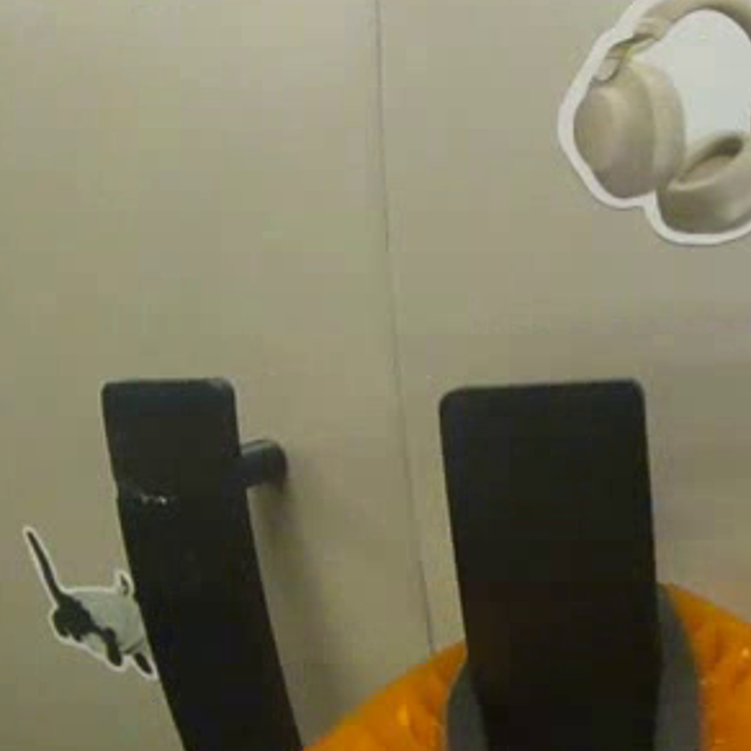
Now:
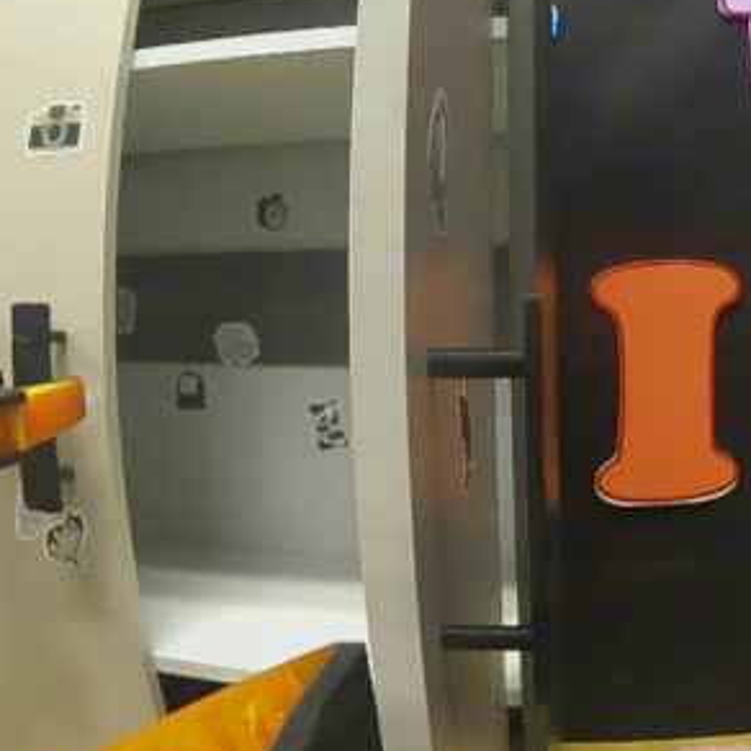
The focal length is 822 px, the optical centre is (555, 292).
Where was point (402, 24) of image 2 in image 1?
moved
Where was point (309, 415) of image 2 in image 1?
out of view
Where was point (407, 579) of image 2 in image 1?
moved
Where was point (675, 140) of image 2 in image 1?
out of view
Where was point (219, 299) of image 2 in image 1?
hidden
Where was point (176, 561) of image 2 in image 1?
out of view
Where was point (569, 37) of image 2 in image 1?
out of view
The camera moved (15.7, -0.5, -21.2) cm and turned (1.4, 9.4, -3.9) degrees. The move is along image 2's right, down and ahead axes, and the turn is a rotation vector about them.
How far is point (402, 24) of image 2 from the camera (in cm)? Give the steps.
Same point in image 1: it moved, so can't triangulate
Estimated depth ≈ 12.6 cm
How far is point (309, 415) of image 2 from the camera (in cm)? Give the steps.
Same point in image 1: out of view, so can't triangulate
Estimated depth ≈ 42.8 cm
